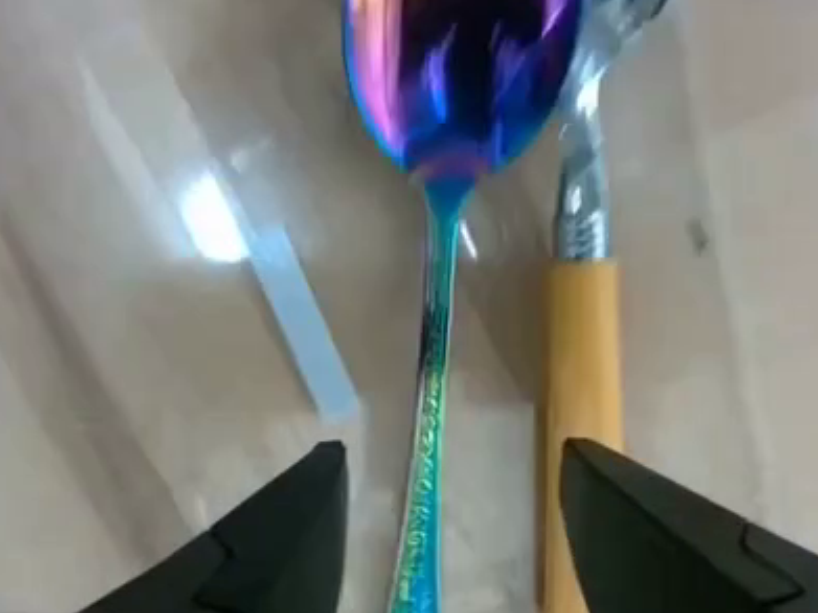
A gripper sweeps horizontally across the image from the right edge to the left edge. Which does it pass first, the spoon near [457, 53] or the yellow handle near [582, 325]?
=> The yellow handle.
If this photo were mirrored horizontally, which would appear on the right, the spoon near [457, 53] or the yellow handle near [582, 325]?
=> The spoon.
